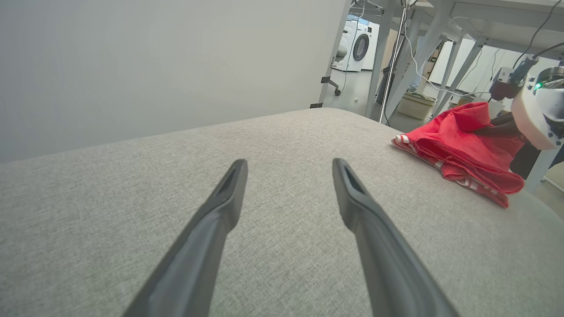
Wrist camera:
**Depth order question: does pixel (344, 204) come after pixel (472, 27) going away from the camera? (yes/no)**
No

**dist pixel (472, 27) to pixel (75, 237)? Round it.**
Straight line: 1.47 m.

**farther from camera: pixel (443, 261) or pixel (406, 151)?**
Pixel (406, 151).

